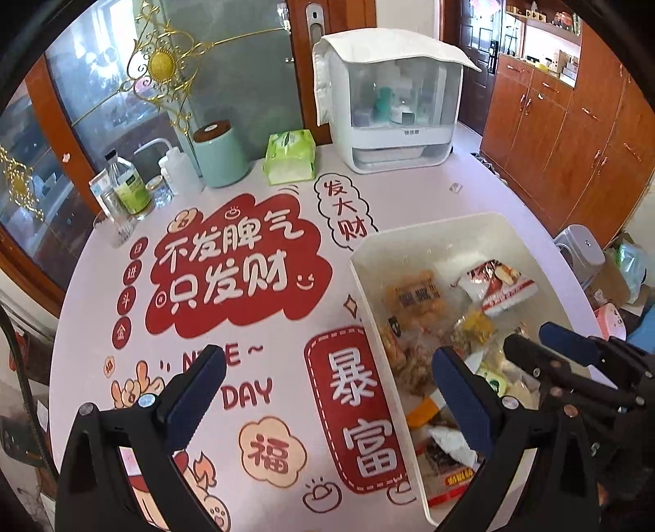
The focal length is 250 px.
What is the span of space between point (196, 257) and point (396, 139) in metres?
0.42

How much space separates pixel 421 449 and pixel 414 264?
0.24 metres

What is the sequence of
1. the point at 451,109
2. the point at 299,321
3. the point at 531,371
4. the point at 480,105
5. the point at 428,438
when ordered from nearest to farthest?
the point at 531,371 < the point at 428,438 < the point at 299,321 < the point at 451,109 < the point at 480,105

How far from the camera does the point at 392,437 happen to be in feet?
0.77

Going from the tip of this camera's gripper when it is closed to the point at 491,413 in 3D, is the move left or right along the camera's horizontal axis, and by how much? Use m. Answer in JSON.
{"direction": "right", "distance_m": 0.053}

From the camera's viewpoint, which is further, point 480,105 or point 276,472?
point 480,105

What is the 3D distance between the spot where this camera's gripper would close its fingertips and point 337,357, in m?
0.17

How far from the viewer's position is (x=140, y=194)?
1.503ft

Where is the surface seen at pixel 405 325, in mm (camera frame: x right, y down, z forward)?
(87, 52, 263)

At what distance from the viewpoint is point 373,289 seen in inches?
12.08

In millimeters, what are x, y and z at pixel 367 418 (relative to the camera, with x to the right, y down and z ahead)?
(47, 160, 250)

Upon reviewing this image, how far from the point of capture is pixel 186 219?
0.47 meters

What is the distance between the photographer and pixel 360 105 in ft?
1.18

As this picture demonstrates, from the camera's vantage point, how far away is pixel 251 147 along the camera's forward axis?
1.875ft

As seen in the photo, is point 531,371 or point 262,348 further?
point 262,348

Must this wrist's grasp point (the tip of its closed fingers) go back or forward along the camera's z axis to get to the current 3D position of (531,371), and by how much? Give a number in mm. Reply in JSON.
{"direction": "back", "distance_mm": 29}

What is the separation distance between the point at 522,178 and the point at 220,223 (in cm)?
204.4

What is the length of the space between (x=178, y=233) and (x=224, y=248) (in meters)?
0.14

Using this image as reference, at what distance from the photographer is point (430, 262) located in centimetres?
34.3

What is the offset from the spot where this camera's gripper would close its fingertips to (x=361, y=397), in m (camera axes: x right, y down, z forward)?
(0.041, 0.104, 0.134)

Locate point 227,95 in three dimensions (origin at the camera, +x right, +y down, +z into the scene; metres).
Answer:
(-0.229, -0.423, 0.439)

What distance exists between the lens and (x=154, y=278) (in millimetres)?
387

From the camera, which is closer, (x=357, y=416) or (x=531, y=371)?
(x=531, y=371)

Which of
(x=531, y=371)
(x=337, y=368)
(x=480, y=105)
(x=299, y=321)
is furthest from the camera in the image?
(x=480, y=105)

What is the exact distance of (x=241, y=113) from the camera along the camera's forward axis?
1.611ft

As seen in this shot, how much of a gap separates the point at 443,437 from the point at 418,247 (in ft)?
0.76

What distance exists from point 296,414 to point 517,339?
23.9 centimetres
